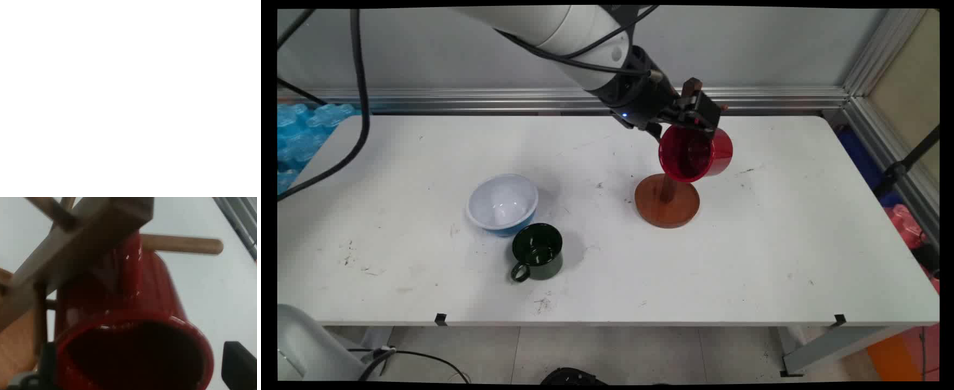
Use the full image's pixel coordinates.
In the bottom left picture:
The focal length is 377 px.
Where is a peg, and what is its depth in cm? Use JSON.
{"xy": [183, 245], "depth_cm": 20.8}
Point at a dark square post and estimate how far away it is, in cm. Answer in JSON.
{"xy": [70, 248], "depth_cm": 20.9}
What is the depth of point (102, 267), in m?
0.24
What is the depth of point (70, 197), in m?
0.25
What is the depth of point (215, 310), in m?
0.62
